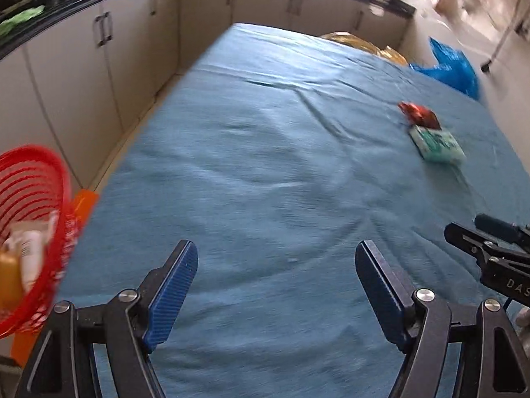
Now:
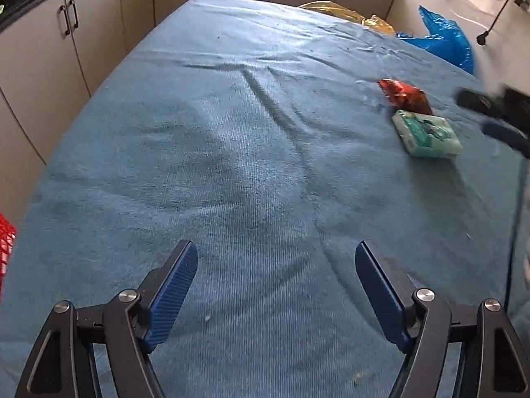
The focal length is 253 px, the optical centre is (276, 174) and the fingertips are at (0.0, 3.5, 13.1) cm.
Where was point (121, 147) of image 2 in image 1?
[209, 137]
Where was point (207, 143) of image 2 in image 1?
[278, 140]
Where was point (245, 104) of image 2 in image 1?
[301, 114]
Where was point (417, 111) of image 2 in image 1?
[429, 126]
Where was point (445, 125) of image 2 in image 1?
[451, 138]
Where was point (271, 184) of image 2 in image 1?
[329, 170]
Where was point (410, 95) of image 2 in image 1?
[423, 115]
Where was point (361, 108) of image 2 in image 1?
[386, 124]
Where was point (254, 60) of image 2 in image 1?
[301, 82]
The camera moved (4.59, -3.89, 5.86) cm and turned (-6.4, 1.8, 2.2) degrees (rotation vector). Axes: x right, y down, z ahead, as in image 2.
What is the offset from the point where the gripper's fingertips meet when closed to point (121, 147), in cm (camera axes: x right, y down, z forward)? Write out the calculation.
Match in image 1: (209, 137)
Lens distortion: too large to triangulate
Estimated depth ≈ 17.0 cm
Right of the camera ≈ -12.2 cm
Down from the camera ≈ -2.1 cm
From the fingertips = (right, down, depth) - fingertips = (-12.2, -2.1, 17.0) - (0.0, 3.5, 13.1) = (-12.2, -5.6, 3.9) cm
Between the fingers? no
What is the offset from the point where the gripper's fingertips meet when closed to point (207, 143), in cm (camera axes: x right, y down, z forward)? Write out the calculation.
Match in image 1: (278, 140)
Lens distortion: small
Without the rotation = (278, 140) rotated by (6.4, -1.8, -2.2) degrees = (268, 111)
Disparity in x = 268 - 207 = 61 px
Pixels from centre = 268 - 276 = -8 px
Depth = (focal length * move right - pixels from centre * move ahead) / disparity = (253 * 4.59 - (-8) * 5.86) / 61 = (1161.27 - (-46.88)) / 61 = 1208.15 / 61 = 19.8 cm
Right of the camera ≈ -5.6 cm
Down from the camera ≈ -2.5 cm
From the fingertips = (right, down, depth) - fingertips = (-5.6, -2.5, 19.8) - (0.0, 3.5, 13.1) = (-5.6, -6.0, 6.7) cm
Between the fingers? no
